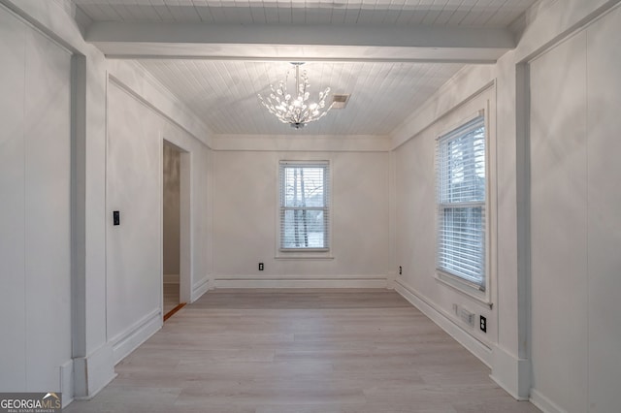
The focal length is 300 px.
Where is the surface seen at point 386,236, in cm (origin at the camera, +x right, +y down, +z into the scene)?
(129, 50, 504)

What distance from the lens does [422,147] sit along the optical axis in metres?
3.85

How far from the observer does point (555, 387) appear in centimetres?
183

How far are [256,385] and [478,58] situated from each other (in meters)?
2.95

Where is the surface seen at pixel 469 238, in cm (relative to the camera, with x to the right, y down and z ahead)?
(153, 31, 286)

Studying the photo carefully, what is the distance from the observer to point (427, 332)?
3.19 meters

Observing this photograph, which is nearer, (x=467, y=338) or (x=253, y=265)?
(x=467, y=338)

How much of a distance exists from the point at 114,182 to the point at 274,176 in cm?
271

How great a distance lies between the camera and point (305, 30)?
201 centimetres

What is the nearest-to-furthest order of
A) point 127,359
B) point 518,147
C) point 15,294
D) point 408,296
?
1. point 15,294
2. point 518,147
3. point 127,359
4. point 408,296

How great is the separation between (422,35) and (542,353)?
226cm

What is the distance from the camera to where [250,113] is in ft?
12.8

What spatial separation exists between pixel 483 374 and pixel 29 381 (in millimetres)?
3057

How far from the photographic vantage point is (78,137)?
80.6 inches

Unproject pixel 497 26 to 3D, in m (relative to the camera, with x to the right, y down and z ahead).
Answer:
(1.30, -1.25, 2.06)

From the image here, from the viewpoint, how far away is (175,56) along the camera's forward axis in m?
2.19

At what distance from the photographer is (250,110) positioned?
3736 millimetres

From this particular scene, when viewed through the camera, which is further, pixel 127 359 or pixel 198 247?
pixel 198 247

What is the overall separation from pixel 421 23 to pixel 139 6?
72.5 inches

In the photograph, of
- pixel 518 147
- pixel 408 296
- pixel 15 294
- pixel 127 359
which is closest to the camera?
pixel 15 294

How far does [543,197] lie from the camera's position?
6.30 ft

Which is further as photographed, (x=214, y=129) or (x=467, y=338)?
(x=214, y=129)

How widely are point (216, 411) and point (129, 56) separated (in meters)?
2.59
